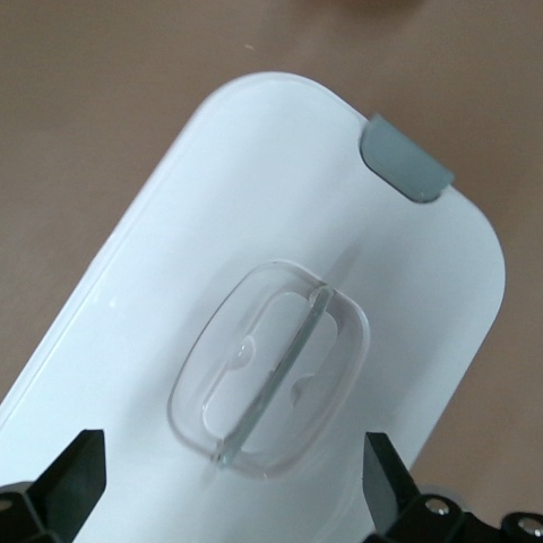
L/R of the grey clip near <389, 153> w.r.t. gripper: right
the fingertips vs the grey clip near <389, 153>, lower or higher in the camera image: lower
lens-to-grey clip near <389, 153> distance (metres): 0.28
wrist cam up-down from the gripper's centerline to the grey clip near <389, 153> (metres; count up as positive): 0.13
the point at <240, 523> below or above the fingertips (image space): below
